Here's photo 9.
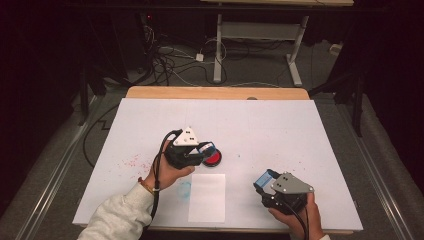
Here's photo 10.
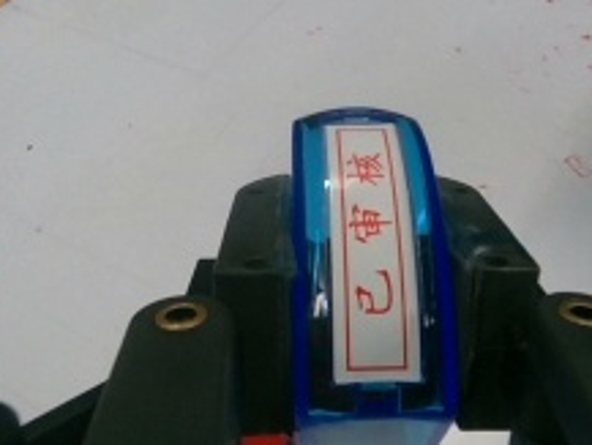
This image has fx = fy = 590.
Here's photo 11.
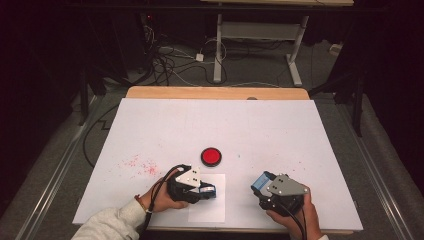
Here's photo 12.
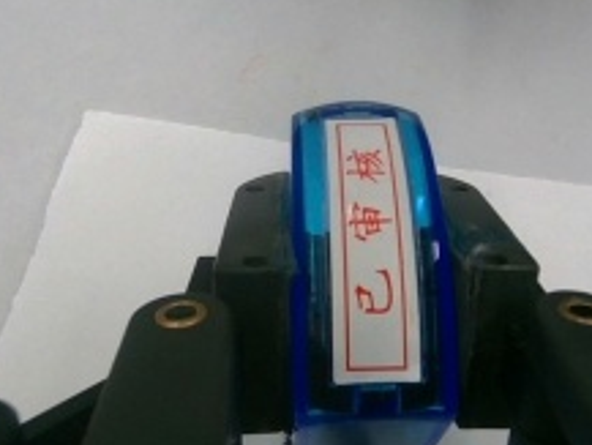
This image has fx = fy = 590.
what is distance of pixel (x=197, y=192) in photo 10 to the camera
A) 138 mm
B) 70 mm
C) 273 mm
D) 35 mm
C)
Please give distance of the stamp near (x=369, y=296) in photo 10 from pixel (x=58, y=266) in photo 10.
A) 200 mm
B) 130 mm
A)
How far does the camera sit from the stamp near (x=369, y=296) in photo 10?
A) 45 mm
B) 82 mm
B)
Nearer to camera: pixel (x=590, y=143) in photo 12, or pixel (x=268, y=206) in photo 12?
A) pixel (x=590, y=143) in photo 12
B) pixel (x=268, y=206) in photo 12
B)
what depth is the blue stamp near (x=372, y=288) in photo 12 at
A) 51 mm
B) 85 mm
B)
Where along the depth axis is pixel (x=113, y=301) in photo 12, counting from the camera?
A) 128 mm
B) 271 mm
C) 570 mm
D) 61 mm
A)
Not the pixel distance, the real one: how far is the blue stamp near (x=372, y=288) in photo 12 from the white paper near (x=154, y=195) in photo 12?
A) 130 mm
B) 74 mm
B)
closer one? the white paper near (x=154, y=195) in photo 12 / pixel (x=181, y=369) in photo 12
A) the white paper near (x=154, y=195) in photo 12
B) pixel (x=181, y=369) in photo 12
B)
